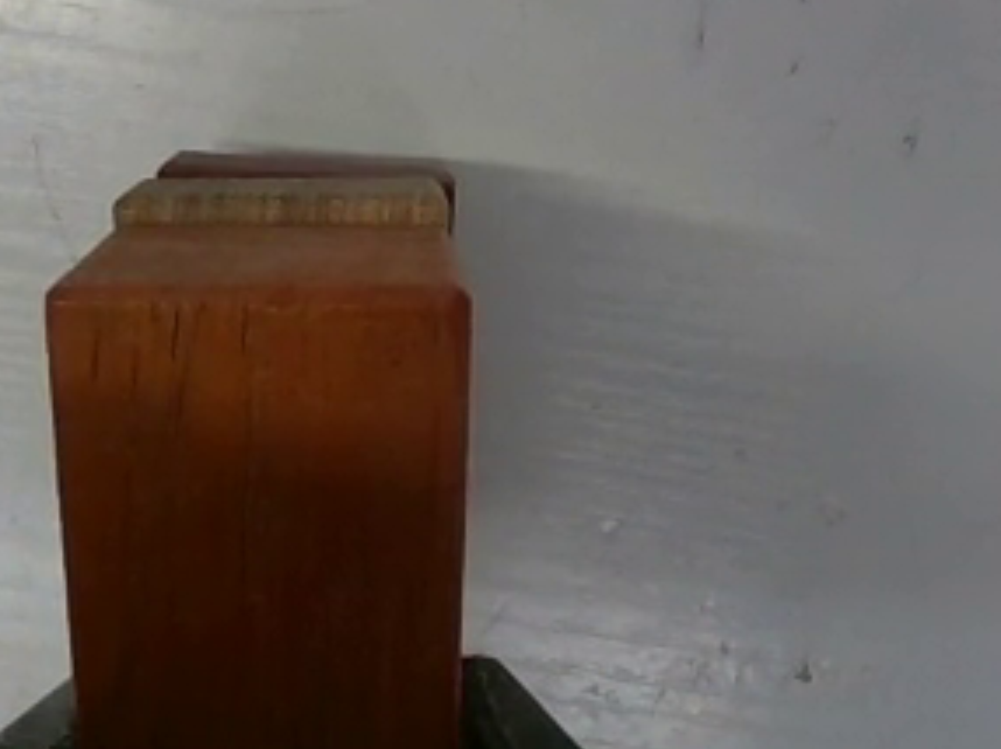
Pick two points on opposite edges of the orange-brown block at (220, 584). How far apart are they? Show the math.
Real size ≈ 2.9 cm
Edge pixels: (68, 584), (460, 584)
Size in the image = 460 - 68 = 392 px
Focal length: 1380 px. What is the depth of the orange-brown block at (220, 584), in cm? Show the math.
Distance = focal length · real size / size in the image = 1380 · 2.9 / 392 = 10.2 cm
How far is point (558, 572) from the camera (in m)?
0.181
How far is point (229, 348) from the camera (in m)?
0.095
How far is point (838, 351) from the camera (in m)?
0.170
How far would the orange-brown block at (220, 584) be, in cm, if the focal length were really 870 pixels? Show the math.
Distance = focal length · real size / size in the image = 870 · 2.9 / 392 = 6.4 cm
